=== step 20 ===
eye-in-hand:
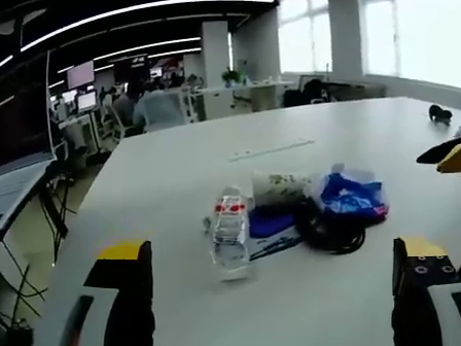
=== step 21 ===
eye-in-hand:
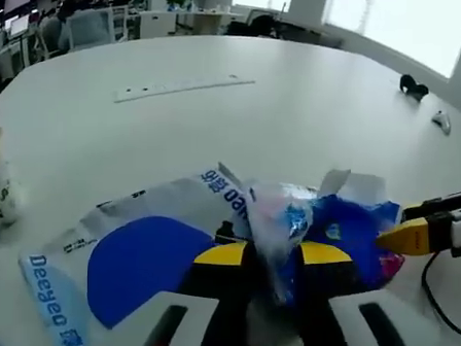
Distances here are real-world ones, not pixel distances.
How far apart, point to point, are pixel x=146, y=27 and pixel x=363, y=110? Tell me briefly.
It's about 295cm.

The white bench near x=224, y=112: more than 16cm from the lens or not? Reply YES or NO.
YES

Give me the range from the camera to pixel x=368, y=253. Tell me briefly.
The depth is 14cm.

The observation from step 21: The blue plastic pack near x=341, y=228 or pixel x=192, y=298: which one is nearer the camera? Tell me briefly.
The nearer one is pixel x=192, y=298.

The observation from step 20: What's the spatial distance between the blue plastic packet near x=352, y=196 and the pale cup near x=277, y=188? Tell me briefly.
It comes to 13cm.

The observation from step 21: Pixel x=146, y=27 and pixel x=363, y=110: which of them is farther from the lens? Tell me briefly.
Pixel x=146, y=27 is more distant.

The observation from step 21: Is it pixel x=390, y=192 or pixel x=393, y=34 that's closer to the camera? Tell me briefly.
Pixel x=390, y=192.

